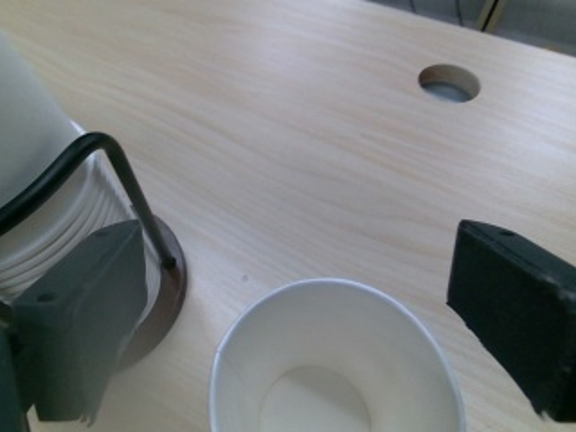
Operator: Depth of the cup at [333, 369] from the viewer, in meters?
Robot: 0.206
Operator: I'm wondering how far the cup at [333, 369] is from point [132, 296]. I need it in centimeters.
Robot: 14.7
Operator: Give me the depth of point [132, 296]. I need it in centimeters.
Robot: 8.6
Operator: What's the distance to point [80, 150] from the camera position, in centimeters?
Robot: 11.9
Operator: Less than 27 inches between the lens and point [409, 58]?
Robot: yes
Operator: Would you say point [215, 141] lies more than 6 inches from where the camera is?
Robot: yes
